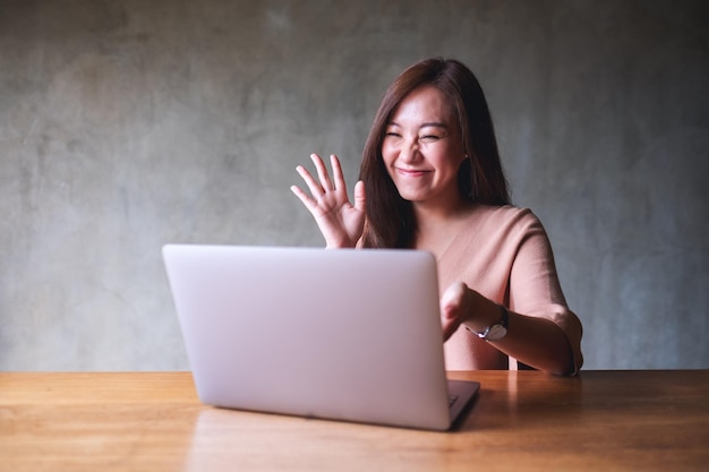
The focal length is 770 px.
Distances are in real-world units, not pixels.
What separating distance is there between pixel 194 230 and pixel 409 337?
2.90 meters

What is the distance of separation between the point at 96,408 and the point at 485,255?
3.27 ft

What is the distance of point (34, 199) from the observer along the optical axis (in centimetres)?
370

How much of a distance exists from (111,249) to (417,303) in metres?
3.06

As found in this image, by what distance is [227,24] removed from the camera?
3.68 meters

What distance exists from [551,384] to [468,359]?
48cm

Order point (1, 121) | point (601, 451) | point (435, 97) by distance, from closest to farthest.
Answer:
1. point (601, 451)
2. point (435, 97)
3. point (1, 121)

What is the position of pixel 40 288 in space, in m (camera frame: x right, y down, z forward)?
(-1.53, 0.25, 3.73)

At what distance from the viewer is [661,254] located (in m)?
3.72

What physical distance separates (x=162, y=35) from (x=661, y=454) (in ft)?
10.7

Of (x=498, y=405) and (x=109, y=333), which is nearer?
(x=498, y=405)

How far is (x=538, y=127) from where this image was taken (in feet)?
12.1

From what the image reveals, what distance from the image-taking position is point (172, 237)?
3730 millimetres

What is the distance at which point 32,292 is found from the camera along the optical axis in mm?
3727

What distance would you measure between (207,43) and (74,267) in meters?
1.27

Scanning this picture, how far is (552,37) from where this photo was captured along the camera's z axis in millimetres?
3664

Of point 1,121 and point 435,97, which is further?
point 1,121

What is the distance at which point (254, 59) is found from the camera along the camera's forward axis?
370cm

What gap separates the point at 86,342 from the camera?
3.78m

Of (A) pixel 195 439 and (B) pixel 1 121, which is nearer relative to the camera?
(A) pixel 195 439

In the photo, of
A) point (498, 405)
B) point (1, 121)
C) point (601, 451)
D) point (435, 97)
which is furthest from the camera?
point (1, 121)

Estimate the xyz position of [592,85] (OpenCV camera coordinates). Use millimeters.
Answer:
(1145, -723, 3680)

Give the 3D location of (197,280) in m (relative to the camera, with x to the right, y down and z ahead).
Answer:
(-0.22, 0.06, 1.07)
